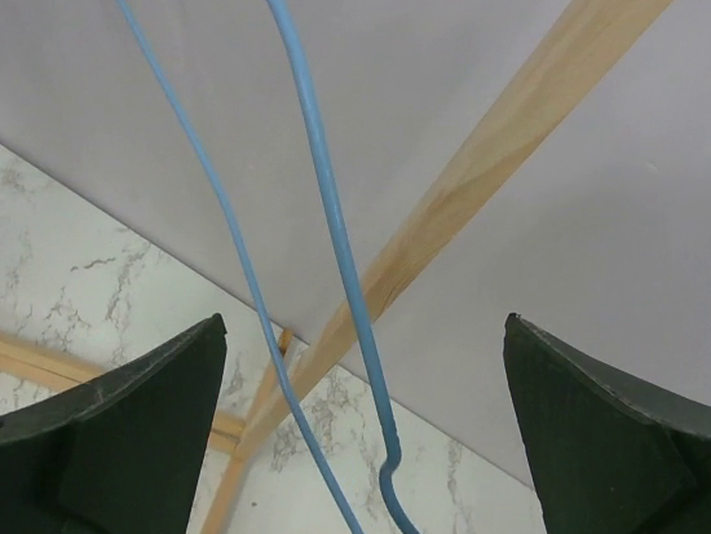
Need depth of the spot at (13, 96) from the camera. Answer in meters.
0.521
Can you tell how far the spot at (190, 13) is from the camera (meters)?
0.358
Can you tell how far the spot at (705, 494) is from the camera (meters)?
0.060
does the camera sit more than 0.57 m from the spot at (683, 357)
Nope.
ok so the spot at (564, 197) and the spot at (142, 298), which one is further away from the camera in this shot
spot at (142, 298)
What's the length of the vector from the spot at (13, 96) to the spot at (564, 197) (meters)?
0.540
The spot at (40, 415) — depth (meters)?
0.081
